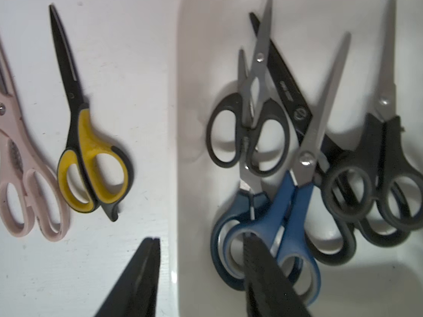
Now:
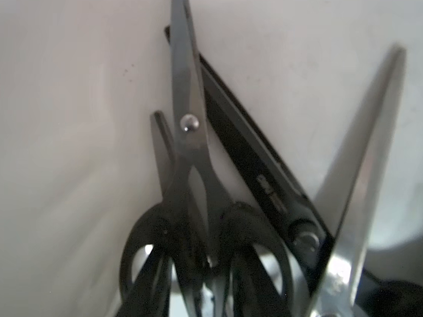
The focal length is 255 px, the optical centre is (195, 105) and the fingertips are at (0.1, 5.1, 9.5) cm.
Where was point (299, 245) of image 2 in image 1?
[296, 116]
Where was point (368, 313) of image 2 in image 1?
[327, 157]
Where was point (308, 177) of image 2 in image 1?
[305, 88]
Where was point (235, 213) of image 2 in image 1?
[269, 102]
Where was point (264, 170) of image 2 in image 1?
[284, 79]
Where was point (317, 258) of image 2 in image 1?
[304, 125]
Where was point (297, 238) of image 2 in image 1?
[295, 112]
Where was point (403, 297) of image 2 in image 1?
[344, 151]
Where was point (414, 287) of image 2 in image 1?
[351, 148]
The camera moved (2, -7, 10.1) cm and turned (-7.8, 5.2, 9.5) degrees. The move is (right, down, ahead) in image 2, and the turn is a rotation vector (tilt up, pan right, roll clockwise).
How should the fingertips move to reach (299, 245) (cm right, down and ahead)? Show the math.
Same point in image 1: (296, 116)
Lens distortion: small
Without the rotation = (296, 116) rotated by (7.8, -5.2, -9.5) degrees = (268, 67)
Shift in y = 67 - 245 = -178 px
Pixels from centre = 67 - 105 = -38 px
Depth = (focal length × move down - pixels from centre × move ahead) / shift = (255 × (-7) - (-38) × 10.1) / (-178) = (-1785 - (-383.8)) / (-178) = -1401.2 / (-178) = 7.9 cm
Right of the camera ≈ 3.2 cm
Down from the camera ≈ 4.0 cm
From the fingertips = (right, down, depth) - fingertips = (3.2, 4.0, 7.9) - (0.1, 5.1, 9.5) = (3.1, -1.1, -1.6) cm
Between the fingers? maybe
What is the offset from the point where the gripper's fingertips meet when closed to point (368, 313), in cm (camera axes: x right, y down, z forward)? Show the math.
Same point in image 1: (327, 157)
Lens distortion: small
Without the rotation = (327, 157) rotated by (7.8, -5.2, -9.5) degrees = (301, 101)
Shift in y = 101 - 313 = -212 px
Pixels from centre = 101 - 105 = -4 px
Depth = (focal length × move down - pixels from centre × move ahead) / shift = (255 × (-7) - (-4) × 10.1) / (-212) = (-1785 - (-40.4)) / (-212) = -1744.6 / (-212) = 8.2 cm
Right of the camera ≈ 5.6 cm
Down from the camera ≈ 6.3 cm
From the fingertips = (right, down, depth) - fingertips = (5.6, 6.3, 8.2) - (0.1, 5.1, 9.5) = (5.5, 1.2, -1.3) cm
Between the fingers? no
